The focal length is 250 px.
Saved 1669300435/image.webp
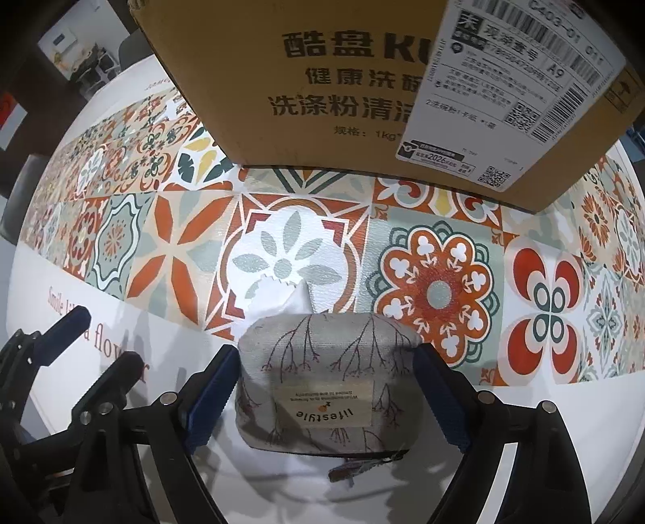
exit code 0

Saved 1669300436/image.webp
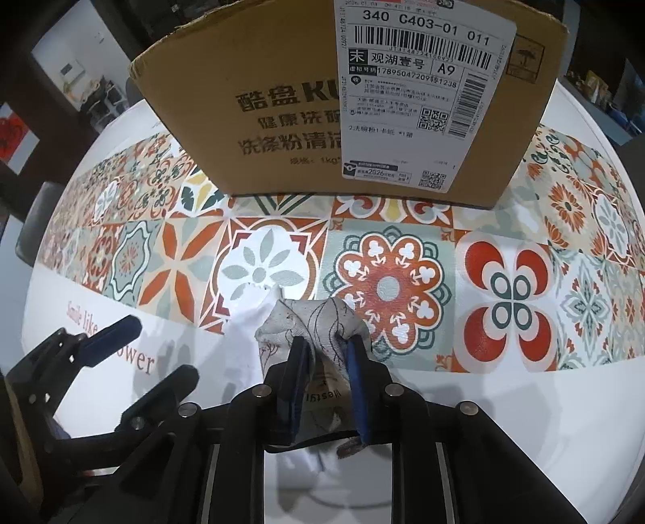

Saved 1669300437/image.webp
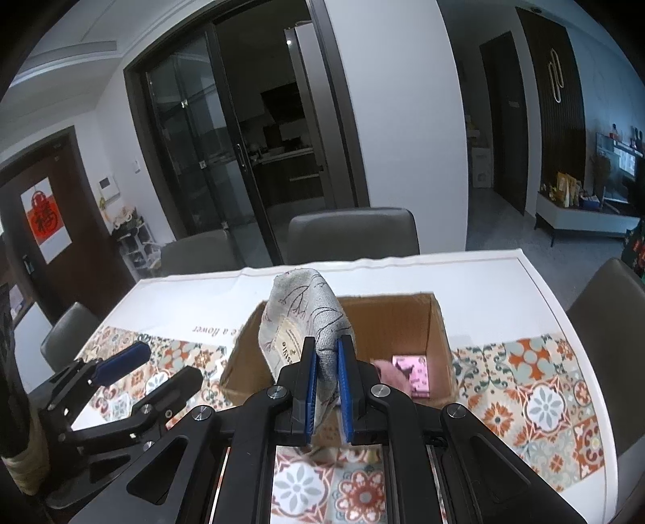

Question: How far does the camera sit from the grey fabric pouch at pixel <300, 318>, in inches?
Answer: about 6.0 in

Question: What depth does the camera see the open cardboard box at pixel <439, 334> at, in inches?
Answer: about 9.5 in

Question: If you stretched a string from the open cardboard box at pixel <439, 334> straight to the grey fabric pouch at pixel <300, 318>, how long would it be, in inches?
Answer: about 6.5 in

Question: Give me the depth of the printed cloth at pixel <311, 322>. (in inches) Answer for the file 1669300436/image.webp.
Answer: about 4.8 in

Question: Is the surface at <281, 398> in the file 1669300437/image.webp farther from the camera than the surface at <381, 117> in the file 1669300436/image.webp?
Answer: nope

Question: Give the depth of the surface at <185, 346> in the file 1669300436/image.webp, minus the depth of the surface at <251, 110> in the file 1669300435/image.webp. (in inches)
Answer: 2.6 in

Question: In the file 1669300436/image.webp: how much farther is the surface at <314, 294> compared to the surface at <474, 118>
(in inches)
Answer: about 2.9 in

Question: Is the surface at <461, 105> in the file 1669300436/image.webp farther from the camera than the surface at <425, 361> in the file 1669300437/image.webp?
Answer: nope

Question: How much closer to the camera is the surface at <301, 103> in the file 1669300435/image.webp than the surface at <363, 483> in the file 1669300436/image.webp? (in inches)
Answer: 0.8 in

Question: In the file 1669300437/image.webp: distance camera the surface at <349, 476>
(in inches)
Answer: about 9.6 in

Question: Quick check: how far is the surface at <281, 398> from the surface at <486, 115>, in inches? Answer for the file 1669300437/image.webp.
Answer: about 148.3 in

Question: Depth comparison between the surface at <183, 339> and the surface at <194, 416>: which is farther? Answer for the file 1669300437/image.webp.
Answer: the surface at <183, 339>

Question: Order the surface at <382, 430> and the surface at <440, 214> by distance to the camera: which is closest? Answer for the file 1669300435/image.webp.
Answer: the surface at <382, 430>

